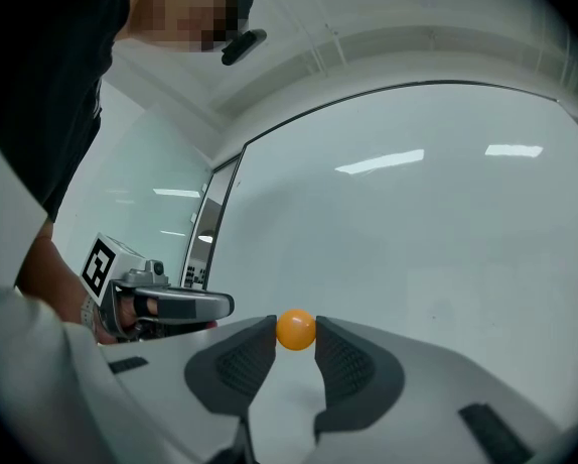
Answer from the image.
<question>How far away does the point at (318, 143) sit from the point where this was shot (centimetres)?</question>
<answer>31.9 centimetres</answer>
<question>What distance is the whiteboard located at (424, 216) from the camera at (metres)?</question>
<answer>0.162 metres</answer>
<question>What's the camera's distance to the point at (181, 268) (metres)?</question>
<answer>1.223 metres</answer>
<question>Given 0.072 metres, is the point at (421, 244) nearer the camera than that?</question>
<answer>no</answer>
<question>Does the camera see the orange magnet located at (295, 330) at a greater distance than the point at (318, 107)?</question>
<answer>no</answer>
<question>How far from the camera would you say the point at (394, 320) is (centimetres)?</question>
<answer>14.1 centimetres</answer>
